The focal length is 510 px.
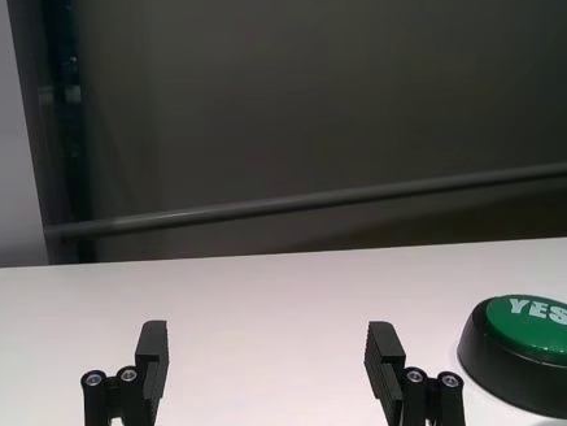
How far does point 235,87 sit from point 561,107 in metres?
0.543

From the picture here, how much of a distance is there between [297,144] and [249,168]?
0.072 m

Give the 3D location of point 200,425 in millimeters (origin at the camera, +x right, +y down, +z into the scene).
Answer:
(-45, 113, 271)

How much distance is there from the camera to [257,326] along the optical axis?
359 millimetres

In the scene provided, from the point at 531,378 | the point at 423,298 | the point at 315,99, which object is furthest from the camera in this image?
the point at 315,99

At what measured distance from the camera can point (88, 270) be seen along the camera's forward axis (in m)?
0.431

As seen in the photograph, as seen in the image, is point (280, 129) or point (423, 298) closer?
point (423, 298)

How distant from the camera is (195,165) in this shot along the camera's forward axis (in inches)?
25.87

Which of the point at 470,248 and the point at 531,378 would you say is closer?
the point at 531,378

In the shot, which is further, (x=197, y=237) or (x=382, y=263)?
(x=197, y=237)

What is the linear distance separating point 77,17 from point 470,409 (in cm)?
52.4

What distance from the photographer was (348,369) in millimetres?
319

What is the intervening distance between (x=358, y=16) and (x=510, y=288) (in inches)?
15.44

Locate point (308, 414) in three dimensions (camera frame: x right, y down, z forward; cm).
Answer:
(1.3, 10.9, 28.0)

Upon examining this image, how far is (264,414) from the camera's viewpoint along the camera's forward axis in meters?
0.280

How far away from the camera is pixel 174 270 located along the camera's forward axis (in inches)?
17.07

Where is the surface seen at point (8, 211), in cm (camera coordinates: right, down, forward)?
(-24.5, -0.2, 43.3)

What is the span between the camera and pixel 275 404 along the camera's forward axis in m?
0.287

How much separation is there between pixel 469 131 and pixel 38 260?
62.7cm

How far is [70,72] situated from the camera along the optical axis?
560 mm

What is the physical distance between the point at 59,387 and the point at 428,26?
2.044 ft

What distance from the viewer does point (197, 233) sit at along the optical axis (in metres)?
0.706

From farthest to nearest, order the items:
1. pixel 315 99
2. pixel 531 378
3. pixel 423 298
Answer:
pixel 315 99, pixel 423 298, pixel 531 378
